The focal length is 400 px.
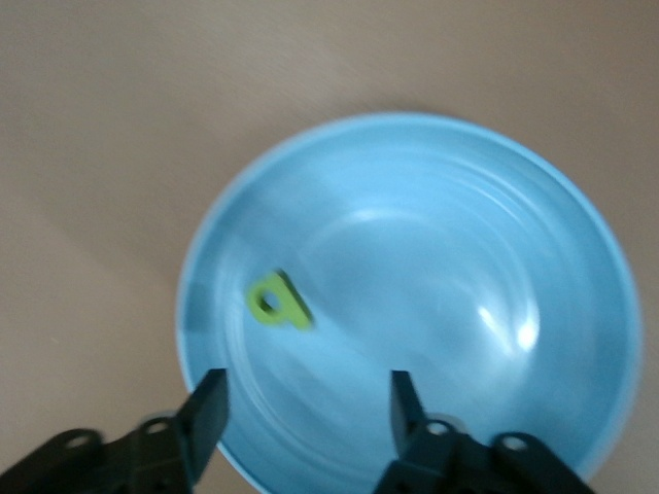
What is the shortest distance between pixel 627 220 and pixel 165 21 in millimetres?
236

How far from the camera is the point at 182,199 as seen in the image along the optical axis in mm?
205

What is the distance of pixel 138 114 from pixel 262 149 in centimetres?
6.7

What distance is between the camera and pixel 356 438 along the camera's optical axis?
8.20 inches

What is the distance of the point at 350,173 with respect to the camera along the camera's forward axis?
18.1cm

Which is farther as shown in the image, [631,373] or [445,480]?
[631,373]

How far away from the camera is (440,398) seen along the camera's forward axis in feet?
0.65

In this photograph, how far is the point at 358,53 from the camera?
0.18 meters

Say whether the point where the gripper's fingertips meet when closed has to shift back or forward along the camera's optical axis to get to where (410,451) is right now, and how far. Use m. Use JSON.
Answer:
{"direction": "back", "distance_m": 0.065}

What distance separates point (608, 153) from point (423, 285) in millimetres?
100

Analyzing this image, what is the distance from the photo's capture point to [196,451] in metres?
0.12

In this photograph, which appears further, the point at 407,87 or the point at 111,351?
the point at 111,351

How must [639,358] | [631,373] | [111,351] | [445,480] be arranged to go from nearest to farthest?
[445,480] → [631,373] → [639,358] → [111,351]

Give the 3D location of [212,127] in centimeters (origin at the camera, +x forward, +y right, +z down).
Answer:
(19.7, -5.9, -6.2)

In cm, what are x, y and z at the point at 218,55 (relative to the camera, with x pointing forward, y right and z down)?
(19.0, -5.5, -9.4)

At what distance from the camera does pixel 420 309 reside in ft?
0.64

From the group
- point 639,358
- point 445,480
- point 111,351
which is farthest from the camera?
point 111,351

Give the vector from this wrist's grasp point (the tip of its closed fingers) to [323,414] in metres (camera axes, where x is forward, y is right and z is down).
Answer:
(0.044, 0.006, 0.023)

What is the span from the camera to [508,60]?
0.573 feet

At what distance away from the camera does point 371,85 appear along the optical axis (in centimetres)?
18.4

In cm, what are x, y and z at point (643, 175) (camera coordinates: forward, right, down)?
(17.6, 13.8, -3.4)

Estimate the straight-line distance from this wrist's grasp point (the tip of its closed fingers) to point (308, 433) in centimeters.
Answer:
5.7

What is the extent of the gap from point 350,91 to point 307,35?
0.03 metres

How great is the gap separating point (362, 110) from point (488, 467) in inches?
5.93

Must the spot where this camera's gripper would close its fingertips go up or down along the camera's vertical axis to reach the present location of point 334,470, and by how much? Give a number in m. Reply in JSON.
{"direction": "down", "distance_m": 0.053}

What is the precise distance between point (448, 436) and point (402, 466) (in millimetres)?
26

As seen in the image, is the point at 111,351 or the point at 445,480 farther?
the point at 111,351
